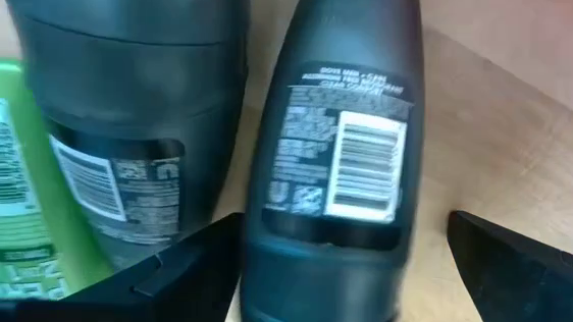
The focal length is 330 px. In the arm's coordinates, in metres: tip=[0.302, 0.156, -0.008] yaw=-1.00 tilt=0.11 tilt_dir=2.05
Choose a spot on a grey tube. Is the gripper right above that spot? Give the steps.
Grey tube: at (331, 166)
Going straight down, the gripper lands at: (356, 230)
Offset right in the image ≈ -0.006 m
Offset up in the image ≈ 0.033 m
Image right, in the arm's axes = (cos(yaw), sin(yaw)) = (cos(-1.00), sin(-1.00)) = (0.540, -0.841)
Image up, in the arm's axes = (-sin(yaw), cos(yaw)) = (0.841, 0.540)
Move = offset right · image right + offset up · image up = -0.006 · (0.540, -0.841) + 0.033 · (0.841, 0.540) = (0.025, 0.023) m
Goal = tip + move = (0.302, 0.156) + (0.025, 0.023) = (0.327, 0.179) m
Distance to move = √(0.025² + 0.023²) = 0.034 m
Lined up (within 0.02 m)? 0.034 ≥ 0.02, so no
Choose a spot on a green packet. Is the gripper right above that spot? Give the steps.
Green packet: at (24, 196)
Going straight down, the gripper lands at: (356, 230)
Offset right in the image ≈ -0.093 m
Offset up in the image ≈ 0.017 m
Image right, in the arm's axes = (cos(yaw), sin(yaw)) = (cos(-1.00), sin(-1.00)) = (0.540, -0.841)
Image up, in the arm's axes = (-sin(yaw), cos(yaw)) = (0.841, 0.540)
Move = offset right · image right + offset up · image up = -0.093 · (0.540, -0.841) + 0.017 · (0.841, 0.540) = (-0.036, 0.087) m
Goal = tip + move = (0.302, 0.156) + (-0.036, 0.087) = (0.266, 0.243) m
Distance to move = √((-0.036)² + 0.087²) = 0.094 m
Lined up (within 0.02 m)? 0.094 ≥ 0.02, so no
